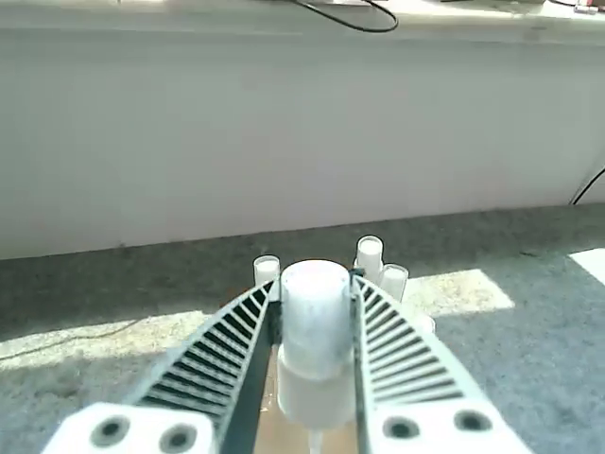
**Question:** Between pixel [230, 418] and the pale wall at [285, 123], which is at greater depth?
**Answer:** The pale wall at [285, 123].

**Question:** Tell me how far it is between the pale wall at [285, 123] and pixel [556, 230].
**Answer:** ~42 centimeters.

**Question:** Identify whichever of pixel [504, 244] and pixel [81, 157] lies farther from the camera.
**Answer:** Pixel [504, 244].

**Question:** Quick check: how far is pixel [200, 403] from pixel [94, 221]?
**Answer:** ~43 centimeters.

